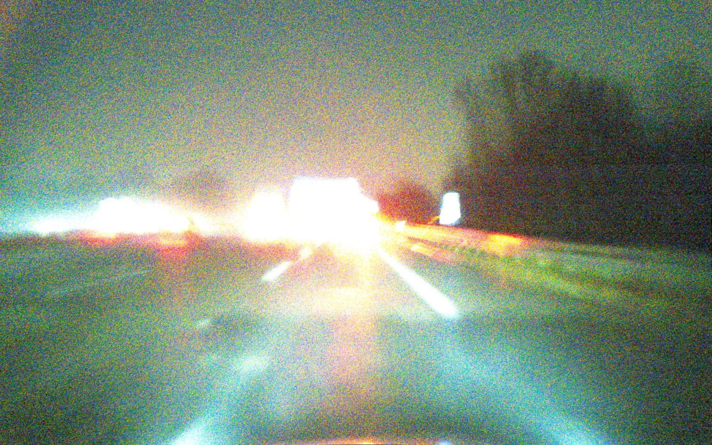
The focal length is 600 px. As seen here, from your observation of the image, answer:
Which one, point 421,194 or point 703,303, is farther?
point 421,194

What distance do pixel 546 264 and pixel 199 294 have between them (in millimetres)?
10222

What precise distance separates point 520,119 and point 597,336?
61.9ft

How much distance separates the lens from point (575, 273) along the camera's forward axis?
1519cm

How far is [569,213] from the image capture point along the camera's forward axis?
957 inches

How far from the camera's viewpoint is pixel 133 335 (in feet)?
26.1

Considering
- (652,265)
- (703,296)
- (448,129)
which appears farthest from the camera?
(448,129)

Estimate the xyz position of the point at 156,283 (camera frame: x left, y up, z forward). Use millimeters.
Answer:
(4899, -1468, 14261)

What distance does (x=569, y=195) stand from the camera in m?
24.3

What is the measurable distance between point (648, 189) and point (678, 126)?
2.20m

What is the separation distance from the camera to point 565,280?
549 inches

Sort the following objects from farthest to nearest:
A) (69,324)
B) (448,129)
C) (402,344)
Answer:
(448,129)
(69,324)
(402,344)

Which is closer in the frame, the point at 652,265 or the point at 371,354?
the point at 371,354

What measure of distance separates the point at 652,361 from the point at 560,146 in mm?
19906

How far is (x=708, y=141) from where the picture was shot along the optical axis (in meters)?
16.2

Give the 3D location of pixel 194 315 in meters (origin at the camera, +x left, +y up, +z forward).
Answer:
(2.67, -1.46, 9.55)

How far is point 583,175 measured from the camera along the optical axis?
2375 cm

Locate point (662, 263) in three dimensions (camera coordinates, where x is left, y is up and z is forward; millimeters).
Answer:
(-5771, -815, 11508)

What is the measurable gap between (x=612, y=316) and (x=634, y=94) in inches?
514

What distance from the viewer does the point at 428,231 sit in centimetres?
3958

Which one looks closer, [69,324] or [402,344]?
[402,344]

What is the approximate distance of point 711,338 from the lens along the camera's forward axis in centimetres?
798

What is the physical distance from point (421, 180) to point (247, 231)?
2382 cm
